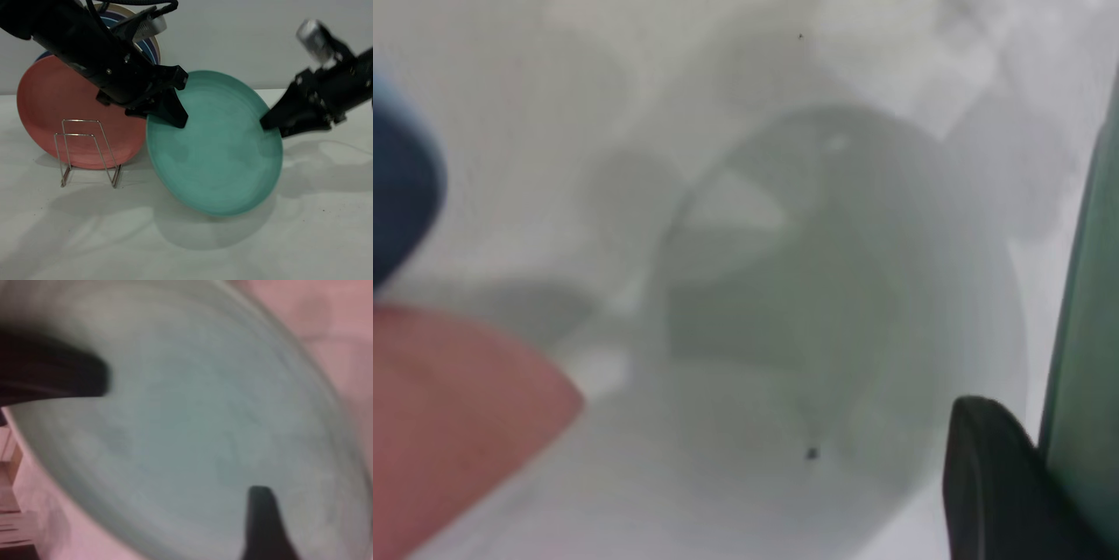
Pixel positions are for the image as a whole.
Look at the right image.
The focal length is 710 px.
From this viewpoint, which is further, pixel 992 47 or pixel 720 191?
pixel 992 47

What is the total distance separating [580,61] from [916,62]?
138 millimetres

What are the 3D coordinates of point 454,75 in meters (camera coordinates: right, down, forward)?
(-0.090, -0.064, 0.216)

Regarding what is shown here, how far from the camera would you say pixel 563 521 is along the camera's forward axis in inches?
8.63

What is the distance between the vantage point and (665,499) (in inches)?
9.18

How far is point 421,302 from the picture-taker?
208 millimetres

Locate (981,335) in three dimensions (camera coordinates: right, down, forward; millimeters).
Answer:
(94, 19, 296)

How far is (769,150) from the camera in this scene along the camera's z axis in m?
0.26

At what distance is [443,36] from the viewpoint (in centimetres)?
21.5

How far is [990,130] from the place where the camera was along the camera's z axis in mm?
308

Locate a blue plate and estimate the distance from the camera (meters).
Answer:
(398, 187), 0.207 meters

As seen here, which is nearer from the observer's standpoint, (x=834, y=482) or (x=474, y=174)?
(x=474, y=174)

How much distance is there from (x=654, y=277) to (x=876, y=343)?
0.09 m

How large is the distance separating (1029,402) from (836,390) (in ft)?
0.31

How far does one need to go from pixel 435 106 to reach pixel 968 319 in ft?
0.69

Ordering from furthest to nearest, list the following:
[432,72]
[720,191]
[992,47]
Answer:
[992,47], [720,191], [432,72]

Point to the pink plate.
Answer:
(455, 421)

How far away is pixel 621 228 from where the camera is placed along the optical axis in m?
0.23

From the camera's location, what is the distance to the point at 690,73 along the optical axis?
0.25 m
